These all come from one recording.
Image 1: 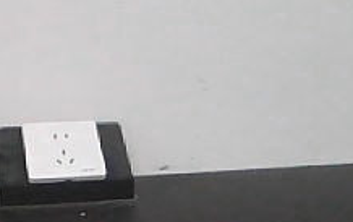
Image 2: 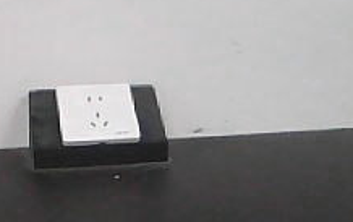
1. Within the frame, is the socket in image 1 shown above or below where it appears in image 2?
Below.
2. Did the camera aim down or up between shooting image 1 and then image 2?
Down.
